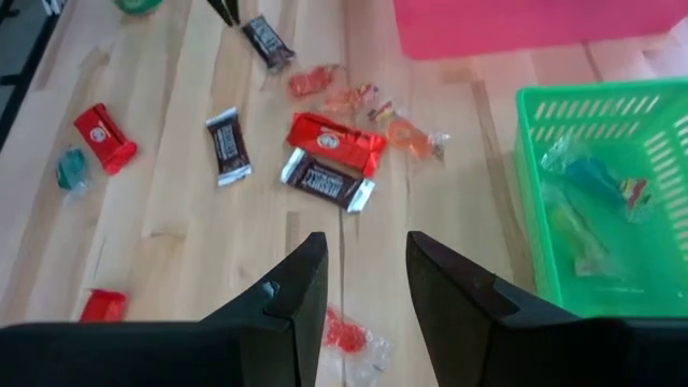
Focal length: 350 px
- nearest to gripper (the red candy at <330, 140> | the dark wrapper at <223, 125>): red candy
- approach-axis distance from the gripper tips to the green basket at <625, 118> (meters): 0.151
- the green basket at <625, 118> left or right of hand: right
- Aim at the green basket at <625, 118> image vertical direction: up
